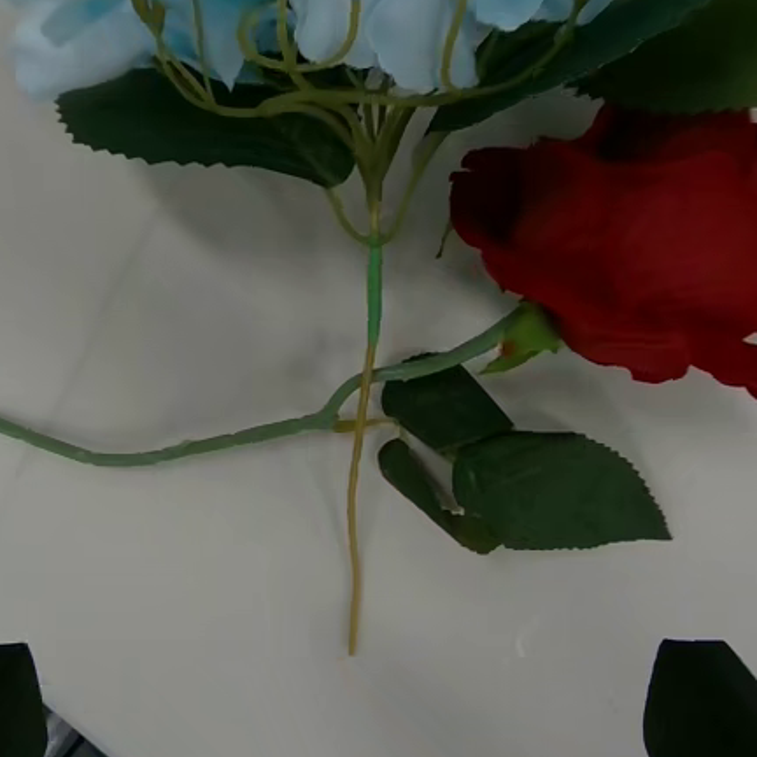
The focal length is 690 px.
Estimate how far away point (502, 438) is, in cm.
21.5
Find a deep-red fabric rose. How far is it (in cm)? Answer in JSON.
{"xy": [652, 247], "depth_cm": 14.4}
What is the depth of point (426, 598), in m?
0.256
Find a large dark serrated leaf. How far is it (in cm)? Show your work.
Location: (524, 489)
Edge pixels: (454, 491), (649, 491)
Size in pixels = 649 - 454 = 195 px
Actual size ≈ 6.0 cm
Distance = focal length × actual size / size in pixels = 690 × 6.0 / 195 = 21.2 cm
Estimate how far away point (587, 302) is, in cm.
15.2
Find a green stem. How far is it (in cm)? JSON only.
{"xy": [328, 416], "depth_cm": 24.7}
